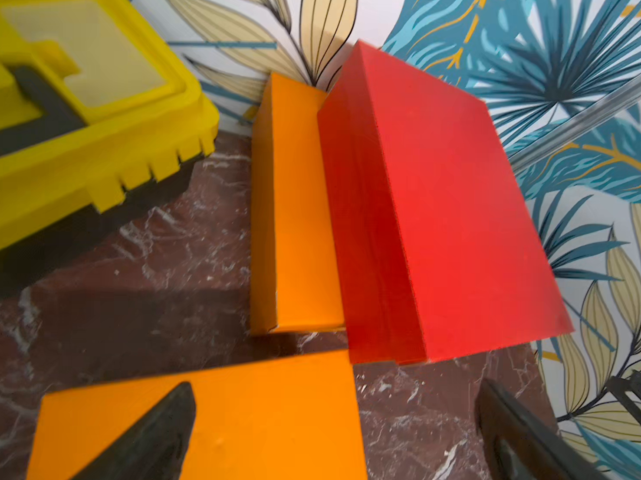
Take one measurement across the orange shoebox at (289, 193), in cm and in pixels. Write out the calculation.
Real span: about 33.6 cm
Opposite edges: (283, 76), (297, 331)
Apparent span = sqrt((297 - 283)^2 + (331 - 76)^2) = 255 px
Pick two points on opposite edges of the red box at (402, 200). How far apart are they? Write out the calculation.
Real span: about 26.2 cm
Opposite edges: (331, 211), (516, 185)
Apparent span = sqrt((516 - 331)^2 + (211 - 185)^2) = 187 px
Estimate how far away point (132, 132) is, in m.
0.24
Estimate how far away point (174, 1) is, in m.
0.35
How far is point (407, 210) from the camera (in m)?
0.28
